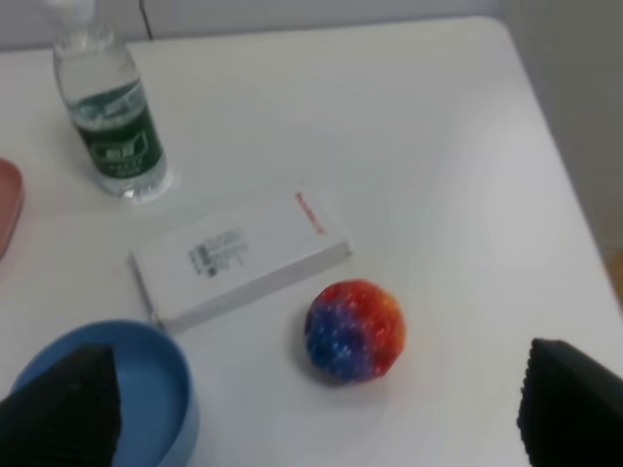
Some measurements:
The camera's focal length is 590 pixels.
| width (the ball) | 6.7 cm. |
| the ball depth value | 37.7 cm. |
